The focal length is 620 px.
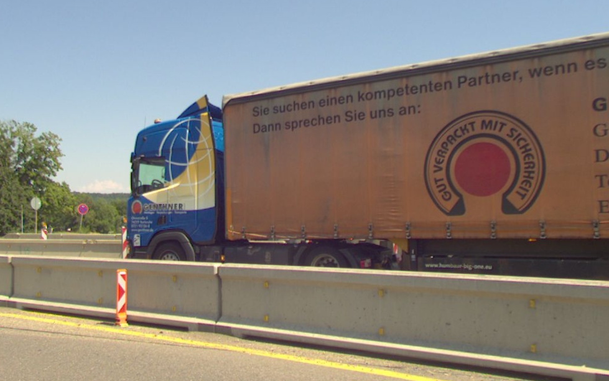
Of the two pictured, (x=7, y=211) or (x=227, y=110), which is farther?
(x=7, y=211)

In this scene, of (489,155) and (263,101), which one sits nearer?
(489,155)

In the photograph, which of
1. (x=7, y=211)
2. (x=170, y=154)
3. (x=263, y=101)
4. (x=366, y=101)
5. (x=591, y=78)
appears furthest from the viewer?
(x=7, y=211)

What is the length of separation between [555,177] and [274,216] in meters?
4.89

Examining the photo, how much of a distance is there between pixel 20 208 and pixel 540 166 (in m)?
73.8

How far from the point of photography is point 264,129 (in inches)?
483

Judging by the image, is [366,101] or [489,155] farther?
[366,101]

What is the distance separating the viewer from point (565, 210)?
9.72m

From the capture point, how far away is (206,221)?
1269 cm

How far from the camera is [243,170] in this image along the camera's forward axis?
1234 cm

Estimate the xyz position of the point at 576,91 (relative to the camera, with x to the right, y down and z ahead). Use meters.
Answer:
(3.94, -1.40, 9.73)

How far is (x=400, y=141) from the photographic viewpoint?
11.0 m

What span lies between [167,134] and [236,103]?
1.88 metres

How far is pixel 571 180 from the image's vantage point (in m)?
9.70

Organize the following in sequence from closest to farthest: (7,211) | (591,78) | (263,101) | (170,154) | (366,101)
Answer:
(591,78) → (366,101) → (263,101) → (170,154) → (7,211)

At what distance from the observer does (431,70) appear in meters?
10.8

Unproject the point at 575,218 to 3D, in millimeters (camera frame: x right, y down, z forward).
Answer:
(3880, 404, 9613)

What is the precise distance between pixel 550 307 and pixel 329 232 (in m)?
6.38

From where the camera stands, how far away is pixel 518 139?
10.1 m

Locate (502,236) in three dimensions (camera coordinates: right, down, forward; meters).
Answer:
(3.02, 0.70, 10.05)

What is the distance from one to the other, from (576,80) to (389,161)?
9.93 ft

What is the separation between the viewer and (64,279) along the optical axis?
8.42m

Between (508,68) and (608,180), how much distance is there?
2.18m
